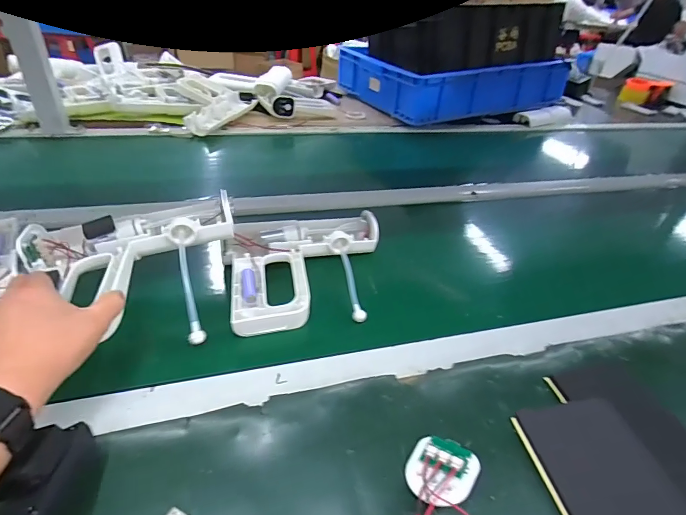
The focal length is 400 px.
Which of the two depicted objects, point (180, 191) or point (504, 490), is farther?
point (180, 191)

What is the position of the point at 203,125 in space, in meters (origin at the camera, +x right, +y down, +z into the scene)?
(-0.311, -0.294, 0.890)

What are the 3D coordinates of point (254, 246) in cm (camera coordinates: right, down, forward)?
(-11.9, -1.5, 53.6)

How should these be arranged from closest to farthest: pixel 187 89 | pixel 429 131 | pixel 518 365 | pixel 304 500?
pixel 304 500, pixel 518 365, pixel 187 89, pixel 429 131

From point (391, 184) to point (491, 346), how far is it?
2.966 ft

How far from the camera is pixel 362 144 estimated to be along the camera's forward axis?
111.2cm

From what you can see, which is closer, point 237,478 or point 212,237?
point 237,478

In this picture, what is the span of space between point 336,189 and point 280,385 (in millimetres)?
882

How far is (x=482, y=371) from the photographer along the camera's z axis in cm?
41.2

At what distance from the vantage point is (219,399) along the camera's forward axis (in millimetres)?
359

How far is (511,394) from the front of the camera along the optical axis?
1.310 ft

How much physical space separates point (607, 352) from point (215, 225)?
1.532 ft

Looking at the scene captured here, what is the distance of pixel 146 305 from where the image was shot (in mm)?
428

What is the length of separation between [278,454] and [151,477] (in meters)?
0.097

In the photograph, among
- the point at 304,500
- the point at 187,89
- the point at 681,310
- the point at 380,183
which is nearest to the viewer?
the point at 304,500

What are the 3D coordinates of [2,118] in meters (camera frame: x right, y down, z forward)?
(-0.717, -0.293, 0.842)

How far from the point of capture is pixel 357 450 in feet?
1.085

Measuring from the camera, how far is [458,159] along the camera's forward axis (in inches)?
48.81

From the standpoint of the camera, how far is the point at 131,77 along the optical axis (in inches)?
42.09

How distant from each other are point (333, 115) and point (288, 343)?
738 millimetres

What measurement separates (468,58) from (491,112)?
18.3 centimetres

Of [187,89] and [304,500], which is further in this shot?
[187,89]

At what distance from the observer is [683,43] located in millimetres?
1379
